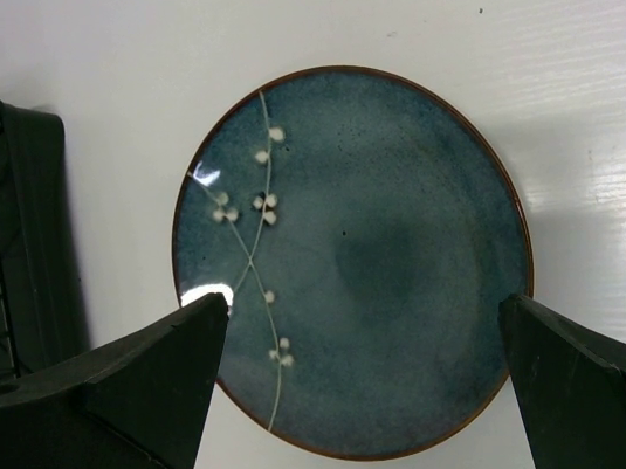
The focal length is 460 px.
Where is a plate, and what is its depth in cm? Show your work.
Position in the image: (350, 213)
Endpoints: (269, 83), (440, 440)
Span in the image = √((440 - 269)² + (440 - 83)²) = 396 px
Actual span ≈ 20.8 cm
Distance from the camera = focal length · actual span / span in the image = 460 · 20.8 / 396 = 24.2 cm
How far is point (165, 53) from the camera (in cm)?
30.7
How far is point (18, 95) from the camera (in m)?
0.366
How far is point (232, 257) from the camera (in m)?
0.284
